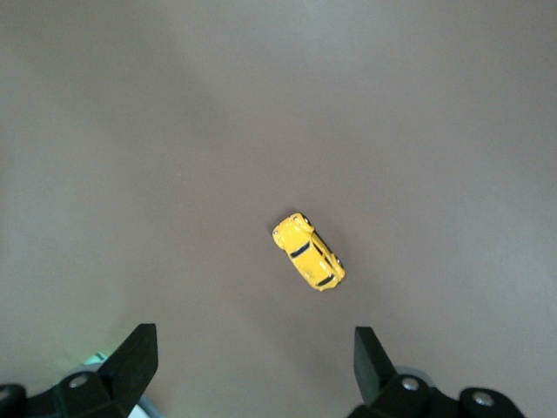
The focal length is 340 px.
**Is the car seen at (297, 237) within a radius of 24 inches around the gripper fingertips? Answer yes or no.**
Yes

